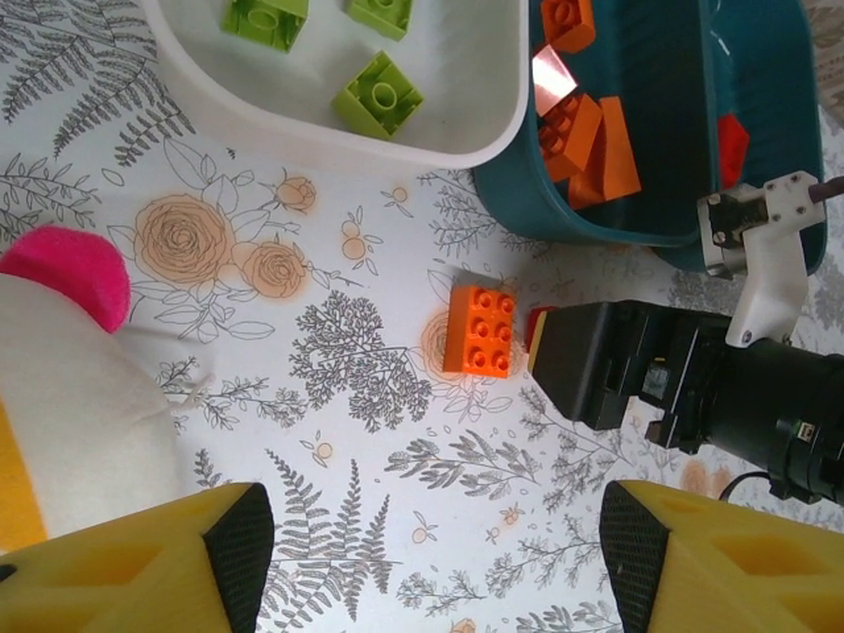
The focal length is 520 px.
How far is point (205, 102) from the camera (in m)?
0.180
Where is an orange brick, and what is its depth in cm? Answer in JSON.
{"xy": [479, 336], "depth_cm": 27.5}
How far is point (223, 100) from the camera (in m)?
0.172
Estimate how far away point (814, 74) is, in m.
0.425
